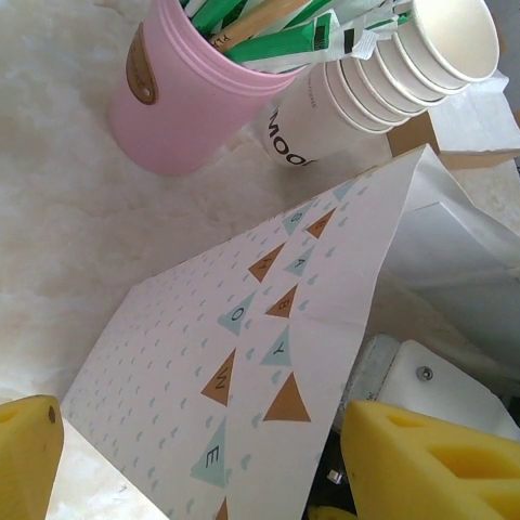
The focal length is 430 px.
Is the paper cup near (x=449, y=38) lost if only the left half of the frame is kept?
=> Yes.
Quick one: tapping the pink cup near (x=183, y=98) to move it nearer the paper cup near (x=449, y=38). left or right side, as seen in the image?
=> Left.
